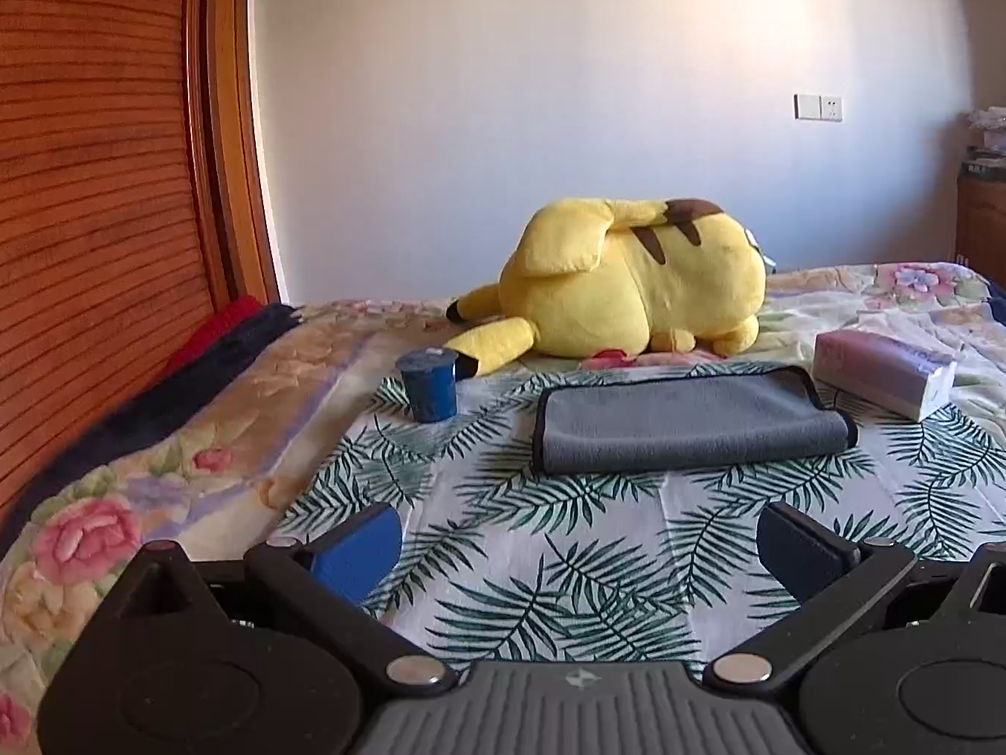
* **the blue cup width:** 54 millimetres
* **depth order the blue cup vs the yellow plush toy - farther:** The yellow plush toy
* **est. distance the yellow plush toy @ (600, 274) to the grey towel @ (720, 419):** 302 millimetres
